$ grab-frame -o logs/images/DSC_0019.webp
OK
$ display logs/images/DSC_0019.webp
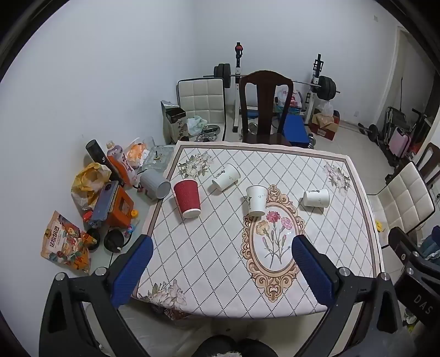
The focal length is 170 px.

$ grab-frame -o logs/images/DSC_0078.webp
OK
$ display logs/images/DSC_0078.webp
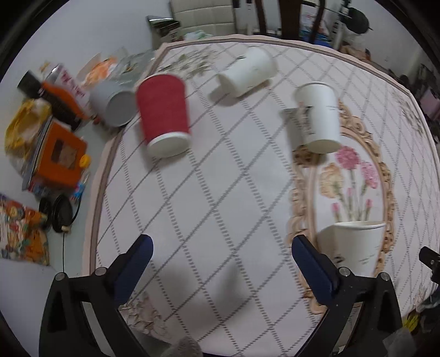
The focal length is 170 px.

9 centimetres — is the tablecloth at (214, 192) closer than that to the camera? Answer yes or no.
no
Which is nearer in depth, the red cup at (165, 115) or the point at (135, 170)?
the red cup at (165, 115)
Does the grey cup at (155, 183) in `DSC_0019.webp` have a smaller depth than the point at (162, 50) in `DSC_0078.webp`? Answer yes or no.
no
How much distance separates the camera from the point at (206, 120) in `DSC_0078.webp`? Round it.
roughly 25 centimetres
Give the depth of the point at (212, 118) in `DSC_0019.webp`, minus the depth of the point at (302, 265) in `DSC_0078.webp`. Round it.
130 centimetres
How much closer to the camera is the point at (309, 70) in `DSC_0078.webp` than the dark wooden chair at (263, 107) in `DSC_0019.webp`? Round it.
90 centimetres
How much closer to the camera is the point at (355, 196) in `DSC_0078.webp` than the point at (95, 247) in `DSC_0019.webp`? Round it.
28 centimetres
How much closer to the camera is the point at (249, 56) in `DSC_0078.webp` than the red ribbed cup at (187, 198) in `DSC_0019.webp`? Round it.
32 centimetres
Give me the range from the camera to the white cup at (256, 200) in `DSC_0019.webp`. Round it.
roughly 52 centimetres
